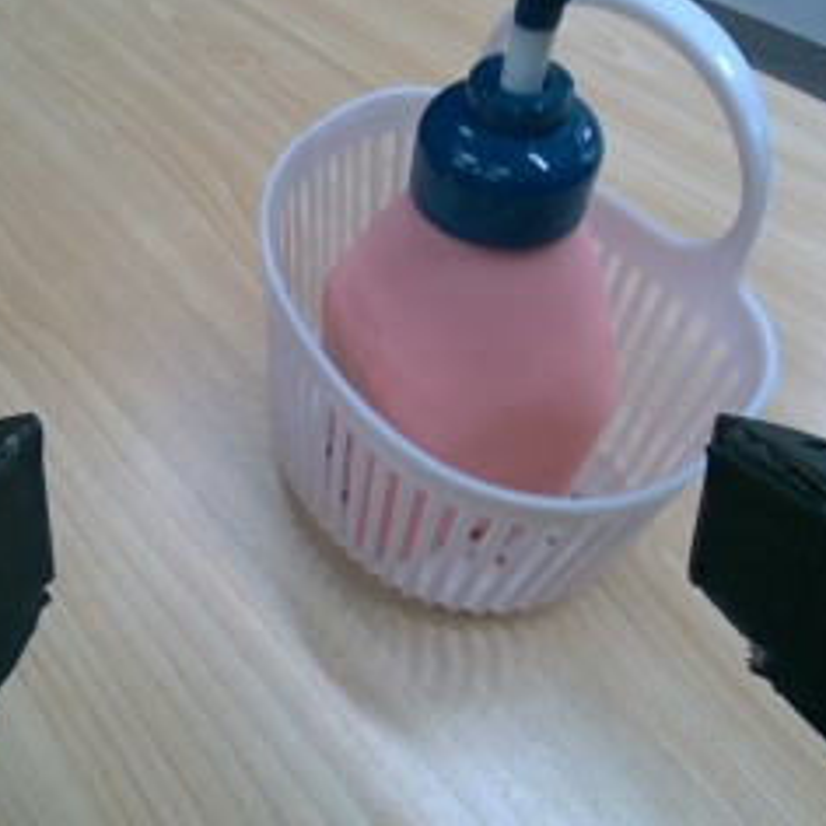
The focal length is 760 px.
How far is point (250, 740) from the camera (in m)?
0.209
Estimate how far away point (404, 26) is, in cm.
42.6
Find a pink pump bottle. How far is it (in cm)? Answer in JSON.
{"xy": [470, 344], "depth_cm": 16.6}
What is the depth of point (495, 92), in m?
0.142
